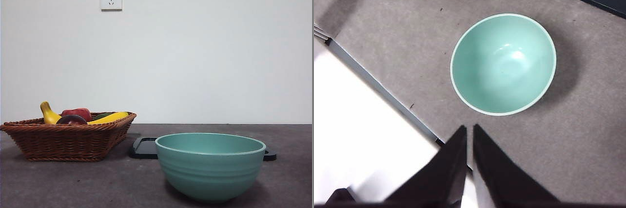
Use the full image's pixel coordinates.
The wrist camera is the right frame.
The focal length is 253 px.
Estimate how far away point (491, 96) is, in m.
0.317
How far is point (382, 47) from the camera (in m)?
0.418
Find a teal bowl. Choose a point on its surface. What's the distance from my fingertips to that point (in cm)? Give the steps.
Where the fingertips would meet: at (470, 133), depth: about 12.3 cm
Teal bowl: at (503, 64), depth: about 33.7 cm
Forward = object depth - fingertip depth = 33.7 - 12.3 = 21.4 cm
Right of the fingertips: about 4.6 cm
Down from the fingertips: about -4.0 cm
Distance = sqrt(forward^2 + right^2 + down^2) = sqrt(21.4^2 + 4.6^2 + (-4.0)^2) = 22.3 cm
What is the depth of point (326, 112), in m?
0.417
